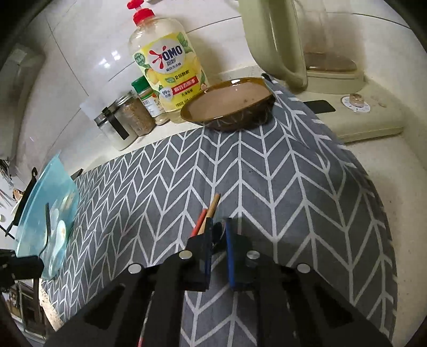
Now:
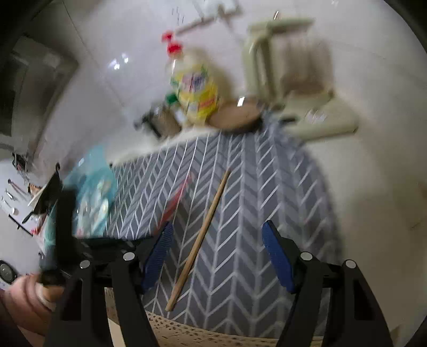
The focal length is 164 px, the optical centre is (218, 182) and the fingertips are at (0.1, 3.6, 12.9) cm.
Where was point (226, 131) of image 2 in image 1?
[212, 124]
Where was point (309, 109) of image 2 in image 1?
[343, 95]
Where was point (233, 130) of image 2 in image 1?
[223, 125]
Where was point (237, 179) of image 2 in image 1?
[232, 207]
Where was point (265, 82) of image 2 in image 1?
[279, 50]
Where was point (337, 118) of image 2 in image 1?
[383, 112]
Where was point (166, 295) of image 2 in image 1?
out of view
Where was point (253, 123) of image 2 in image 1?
[257, 112]
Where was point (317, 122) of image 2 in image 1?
[361, 114]
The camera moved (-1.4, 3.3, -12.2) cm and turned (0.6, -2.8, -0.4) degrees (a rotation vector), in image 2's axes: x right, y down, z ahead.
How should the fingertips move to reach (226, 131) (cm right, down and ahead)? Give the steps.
Match in image 1: (212, 124)
Lens distortion: small
Corrected for the turn = (212, 124) rotated by (-0.6, 2.8, 0.4) degrees = (220, 126)
Parallax in x = 220 - 226 = -6 px, too small to triangulate
Depth ≈ 30.8 cm
Right of the camera ≈ 1.7 cm
Down from the camera ≈ -9.9 cm
From the fingertips = (right, down, depth) - fingertips = (1.7, -9.9, 30.8) - (0.1, 3.6, 12.9) = (1.6, -13.5, 17.9) cm
Between the fingers? no
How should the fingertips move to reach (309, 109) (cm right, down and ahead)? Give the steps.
Match in image 1: (343, 95)
Lens distortion: too large to triangulate
Depth ≈ 24.7 cm
Right of the camera ≈ 16.8 cm
Down from the camera ≈ -13.4 cm
From the fingertips = (right, down, depth) - fingertips = (16.8, -13.4, 24.7) - (0.1, 3.6, 12.9) = (16.7, -17.0, 11.8) cm
Between the fingers? no
